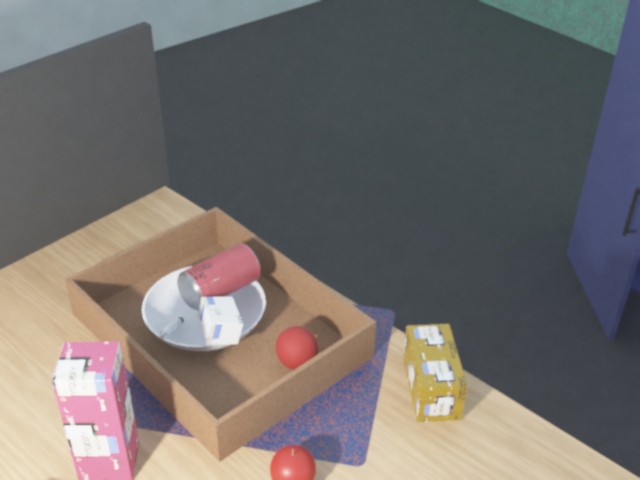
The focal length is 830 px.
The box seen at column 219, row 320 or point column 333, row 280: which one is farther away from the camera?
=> point column 333, row 280
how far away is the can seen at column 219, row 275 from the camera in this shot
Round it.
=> roughly 1.3 meters
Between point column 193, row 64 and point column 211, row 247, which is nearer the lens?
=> point column 211, row 247
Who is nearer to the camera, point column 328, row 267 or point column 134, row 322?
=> point column 134, row 322
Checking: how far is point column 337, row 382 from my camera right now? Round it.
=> roughly 1.3 meters
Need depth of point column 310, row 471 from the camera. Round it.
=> roughly 1.1 meters
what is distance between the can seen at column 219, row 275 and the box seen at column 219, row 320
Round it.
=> roughly 0.1 meters
